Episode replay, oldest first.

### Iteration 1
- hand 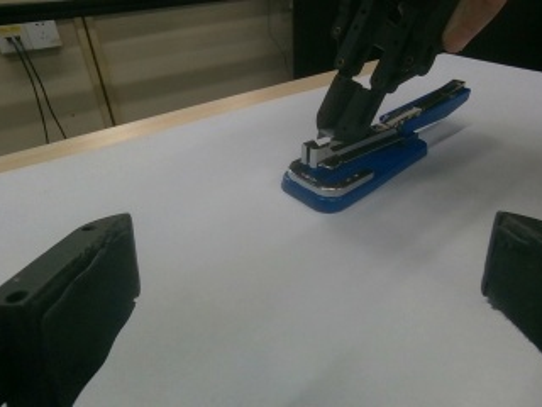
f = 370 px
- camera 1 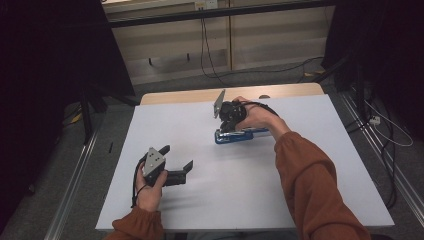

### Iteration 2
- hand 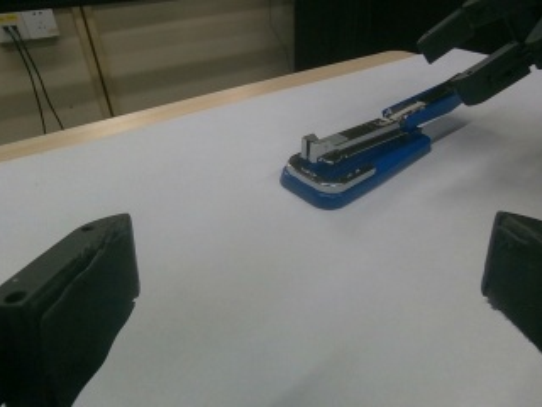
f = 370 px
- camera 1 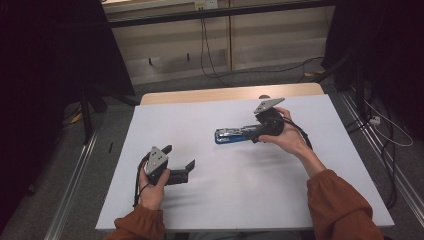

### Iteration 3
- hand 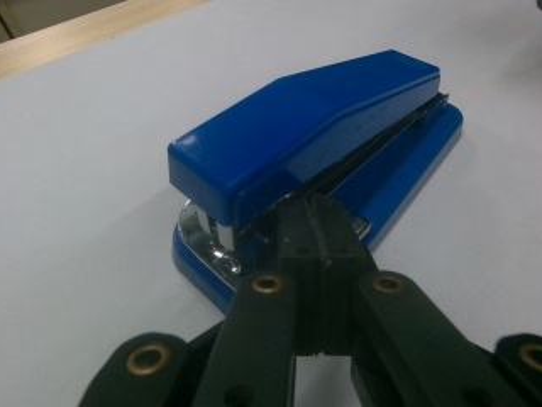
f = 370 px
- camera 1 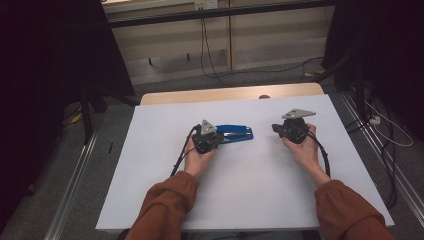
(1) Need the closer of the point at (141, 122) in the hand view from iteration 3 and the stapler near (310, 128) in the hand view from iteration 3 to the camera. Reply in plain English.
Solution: Going with the stapler near (310, 128) in the hand view from iteration 3.
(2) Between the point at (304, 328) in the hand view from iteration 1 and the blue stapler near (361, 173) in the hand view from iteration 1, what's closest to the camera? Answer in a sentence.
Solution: The point at (304, 328) in the hand view from iteration 1 is nearer.
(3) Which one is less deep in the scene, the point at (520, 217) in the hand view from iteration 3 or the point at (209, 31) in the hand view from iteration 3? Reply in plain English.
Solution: The point at (520, 217) in the hand view from iteration 3, I think.
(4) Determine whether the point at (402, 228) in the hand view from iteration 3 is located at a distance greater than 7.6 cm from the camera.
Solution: Yes.
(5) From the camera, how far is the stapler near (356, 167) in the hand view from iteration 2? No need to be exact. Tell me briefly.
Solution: Close to 26 cm.
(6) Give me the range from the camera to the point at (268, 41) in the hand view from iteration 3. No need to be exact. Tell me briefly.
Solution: Looks like 23 cm.
